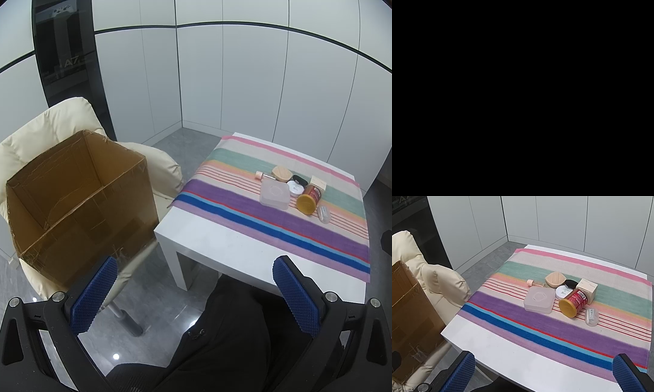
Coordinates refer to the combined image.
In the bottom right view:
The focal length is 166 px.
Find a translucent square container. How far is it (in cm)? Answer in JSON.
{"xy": [538, 299], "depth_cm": 46.8}
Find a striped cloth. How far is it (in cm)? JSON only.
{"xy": [569, 335], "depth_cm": 41.3}
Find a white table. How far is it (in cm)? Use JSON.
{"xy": [542, 367], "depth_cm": 36.1}
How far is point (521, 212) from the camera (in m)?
1.417
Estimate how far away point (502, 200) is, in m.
1.405
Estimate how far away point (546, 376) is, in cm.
34.5
